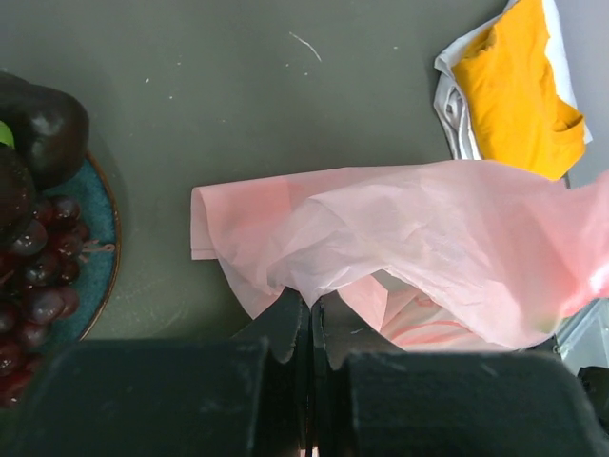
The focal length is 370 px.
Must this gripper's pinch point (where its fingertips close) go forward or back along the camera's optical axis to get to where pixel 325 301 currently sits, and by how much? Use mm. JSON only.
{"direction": "back", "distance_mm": 42}

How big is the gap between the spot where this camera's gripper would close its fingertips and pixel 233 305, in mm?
203

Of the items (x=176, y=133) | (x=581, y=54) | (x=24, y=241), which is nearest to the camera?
(x=24, y=241)

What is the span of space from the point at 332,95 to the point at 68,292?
0.292 m

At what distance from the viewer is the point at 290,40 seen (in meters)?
0.357

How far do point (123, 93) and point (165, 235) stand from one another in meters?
0.114

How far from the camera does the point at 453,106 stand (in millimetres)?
446

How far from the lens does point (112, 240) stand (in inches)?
10.18

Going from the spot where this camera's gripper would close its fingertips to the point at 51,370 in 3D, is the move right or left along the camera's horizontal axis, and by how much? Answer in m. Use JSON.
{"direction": "left", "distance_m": 0.024}

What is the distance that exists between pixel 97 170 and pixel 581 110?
0.714 m

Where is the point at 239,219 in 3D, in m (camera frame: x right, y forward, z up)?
(-0.059, 0.315, 0.008)

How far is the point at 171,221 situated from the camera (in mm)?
305

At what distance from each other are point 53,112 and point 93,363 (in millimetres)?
216

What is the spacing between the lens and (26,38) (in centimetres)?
25.2

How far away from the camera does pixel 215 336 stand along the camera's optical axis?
0.325 meters

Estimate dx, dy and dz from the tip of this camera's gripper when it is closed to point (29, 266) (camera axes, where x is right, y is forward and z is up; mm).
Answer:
(-155, 52, -1)

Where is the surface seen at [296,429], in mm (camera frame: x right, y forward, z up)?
(-3, 73, -40)

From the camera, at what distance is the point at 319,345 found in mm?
78

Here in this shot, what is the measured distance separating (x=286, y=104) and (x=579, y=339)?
0.683 m

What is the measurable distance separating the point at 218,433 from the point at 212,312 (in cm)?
31.0

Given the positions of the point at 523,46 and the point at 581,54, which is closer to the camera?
the point at 523,46

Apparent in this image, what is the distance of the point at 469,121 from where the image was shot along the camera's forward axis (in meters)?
0.451

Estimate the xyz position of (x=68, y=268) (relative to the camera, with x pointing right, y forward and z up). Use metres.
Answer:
(-0.151, 0.232, -0.024)

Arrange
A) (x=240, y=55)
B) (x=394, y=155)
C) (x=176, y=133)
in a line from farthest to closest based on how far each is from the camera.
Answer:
1. (x=394, y=155)
2. (x=240, y=55)
3. (x=176, y=133)

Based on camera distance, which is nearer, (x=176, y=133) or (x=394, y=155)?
(x=176, y=133)

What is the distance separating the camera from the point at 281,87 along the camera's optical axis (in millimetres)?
352

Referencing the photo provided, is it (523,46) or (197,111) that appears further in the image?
(523,46)
